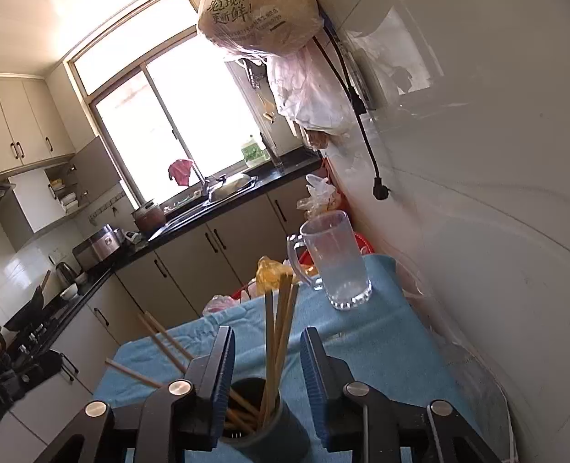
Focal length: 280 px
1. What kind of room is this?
It is a kitchen with cabinets, a dark countertop and a large window.
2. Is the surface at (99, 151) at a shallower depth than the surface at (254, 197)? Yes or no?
no
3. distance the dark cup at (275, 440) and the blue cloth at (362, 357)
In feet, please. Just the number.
0.6
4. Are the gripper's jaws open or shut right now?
They look open
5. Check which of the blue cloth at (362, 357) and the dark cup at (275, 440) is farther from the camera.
blue cloth
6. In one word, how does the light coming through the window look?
Bright
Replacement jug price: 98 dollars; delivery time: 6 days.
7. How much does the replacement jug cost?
The replacement jug costs 98 dollars.
